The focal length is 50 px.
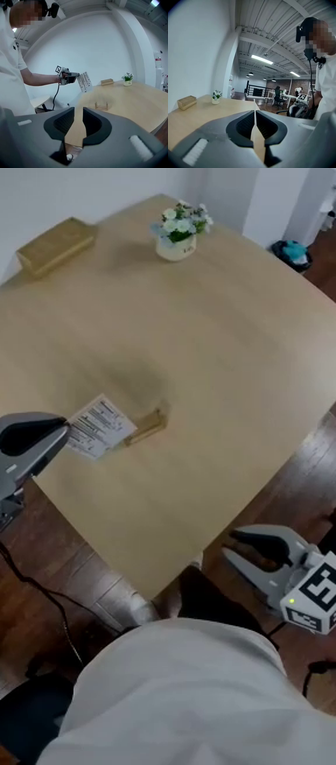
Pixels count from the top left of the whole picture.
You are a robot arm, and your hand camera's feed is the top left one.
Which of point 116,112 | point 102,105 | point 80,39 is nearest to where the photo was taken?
point 116,112

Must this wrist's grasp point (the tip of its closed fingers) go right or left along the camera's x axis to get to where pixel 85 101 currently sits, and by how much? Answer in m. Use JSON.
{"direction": "right", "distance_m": 0.034}

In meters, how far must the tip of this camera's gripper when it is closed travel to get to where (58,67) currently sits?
0.336

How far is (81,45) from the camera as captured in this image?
858 millimetres

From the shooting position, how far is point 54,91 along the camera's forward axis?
3.883 ft

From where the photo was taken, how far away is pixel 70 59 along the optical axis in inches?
37.50

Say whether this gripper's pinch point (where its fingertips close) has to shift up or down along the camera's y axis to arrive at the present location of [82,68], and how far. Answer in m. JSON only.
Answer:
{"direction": "up", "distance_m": 0.367}

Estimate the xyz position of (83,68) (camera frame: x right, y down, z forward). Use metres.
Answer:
(-0.007, -0.308, 0.975)

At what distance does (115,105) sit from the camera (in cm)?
35.3

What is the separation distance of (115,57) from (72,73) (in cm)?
96.1

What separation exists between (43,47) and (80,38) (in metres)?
1.050

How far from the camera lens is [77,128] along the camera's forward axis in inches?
9.25

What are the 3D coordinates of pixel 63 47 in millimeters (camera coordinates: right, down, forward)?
(-440, -834, 897)

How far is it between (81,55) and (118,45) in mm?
789

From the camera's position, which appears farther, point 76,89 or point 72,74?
point 76,89

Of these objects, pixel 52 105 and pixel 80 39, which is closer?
pixel 80 39

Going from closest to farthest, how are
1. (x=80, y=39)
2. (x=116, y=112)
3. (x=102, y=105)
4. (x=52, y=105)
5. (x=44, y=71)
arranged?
(x=116, y=112) → (x=102, y=105) → (x=80, y=39) → (x=44, y=71) → (x=52, y=105)

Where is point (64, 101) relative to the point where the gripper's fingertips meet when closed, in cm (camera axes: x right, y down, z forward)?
(-49.0, 41.6, 112.5)

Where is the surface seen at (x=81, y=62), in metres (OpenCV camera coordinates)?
(-0.051, -0.426, 0.950)

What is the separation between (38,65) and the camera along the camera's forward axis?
3.534ft

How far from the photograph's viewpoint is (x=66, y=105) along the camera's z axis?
49.75 inches

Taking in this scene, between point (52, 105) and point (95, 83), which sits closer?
point (95, 83)

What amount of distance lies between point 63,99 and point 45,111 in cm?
58.8

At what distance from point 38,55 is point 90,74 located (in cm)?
163.2

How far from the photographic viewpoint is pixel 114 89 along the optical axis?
2.082ft

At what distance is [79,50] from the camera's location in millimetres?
888

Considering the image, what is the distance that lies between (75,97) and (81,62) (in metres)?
0.797
